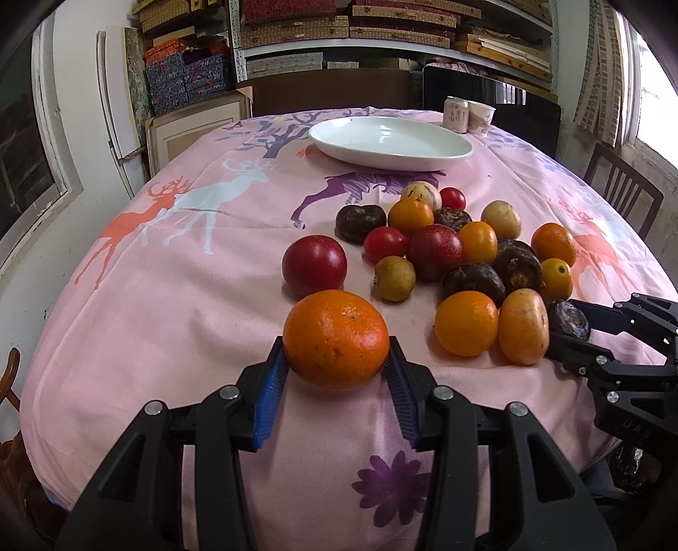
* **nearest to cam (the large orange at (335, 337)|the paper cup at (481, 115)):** the large orange
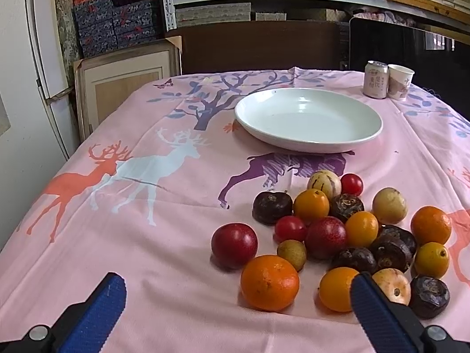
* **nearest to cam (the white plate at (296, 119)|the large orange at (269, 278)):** the large orange
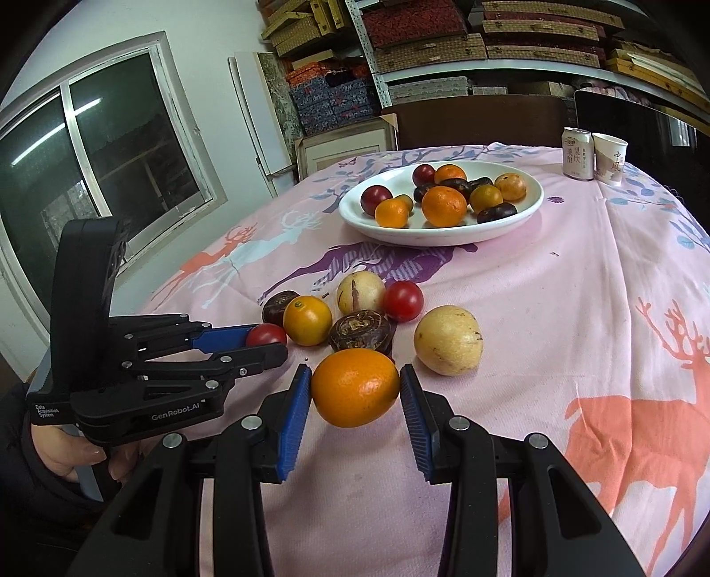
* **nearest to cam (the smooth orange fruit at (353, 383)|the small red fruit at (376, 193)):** the smooth orange fruit
